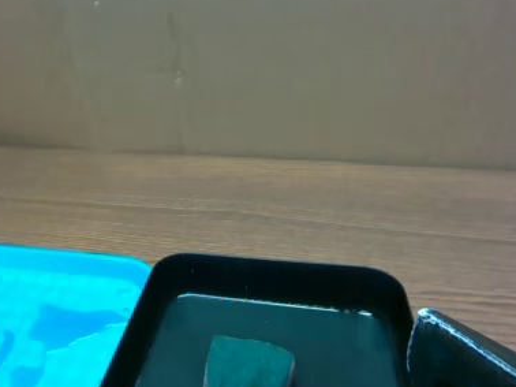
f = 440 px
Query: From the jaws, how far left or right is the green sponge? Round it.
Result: 3 centimetres to the right.
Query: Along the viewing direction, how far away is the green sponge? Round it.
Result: 27 centimetres.
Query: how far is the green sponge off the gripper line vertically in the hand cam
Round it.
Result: 15 centimetres down.
